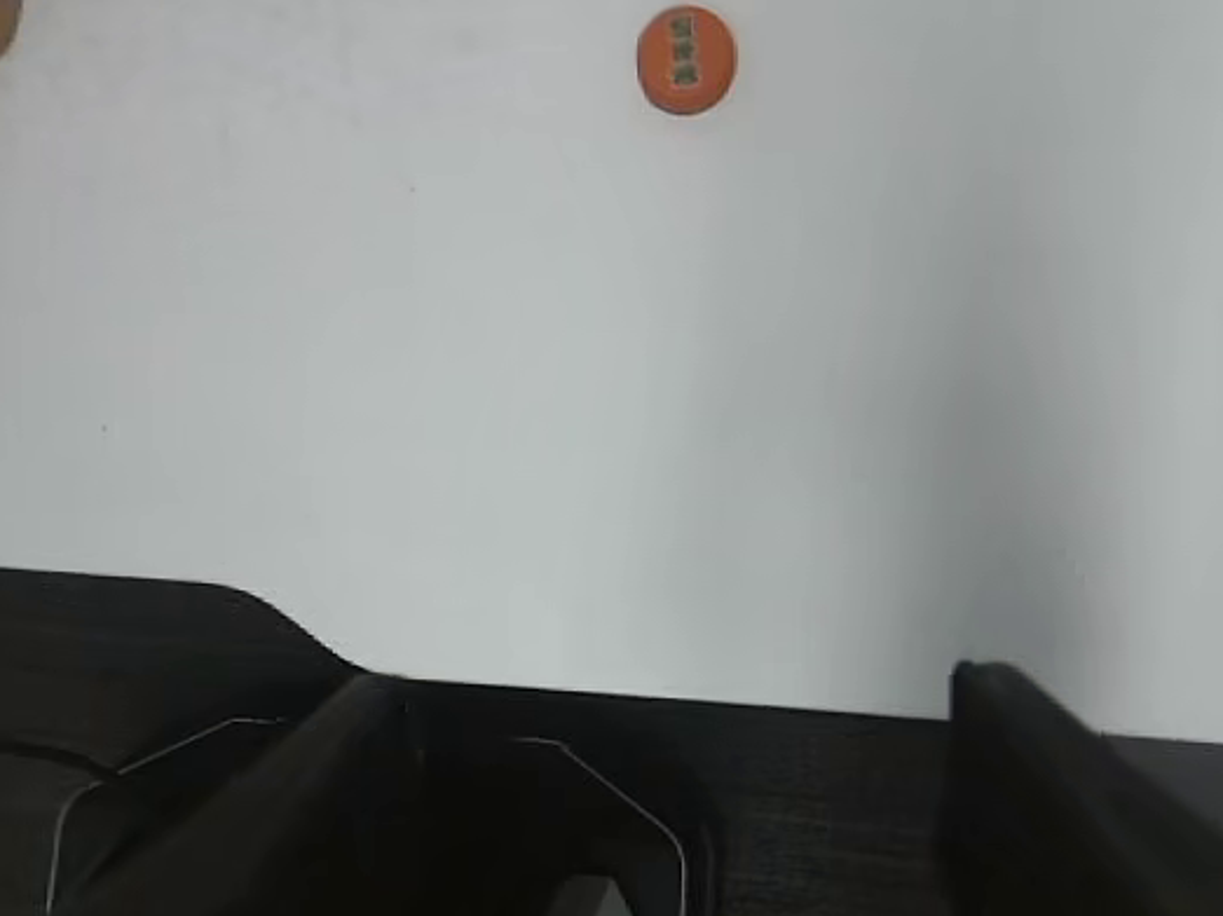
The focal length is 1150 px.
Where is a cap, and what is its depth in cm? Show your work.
Pixel: (682, 55)
Endpoints: (638, 60), (736, 60)
Size in pixels = 736 - 638 = 98 px
True size: about 2.9 cm
Distance = focal length * true size / size in pixels = 1150 * 2.9 / 98 = 34.0 cm
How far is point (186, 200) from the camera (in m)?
0.356
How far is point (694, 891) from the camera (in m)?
1.121
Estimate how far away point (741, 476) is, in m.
0.342
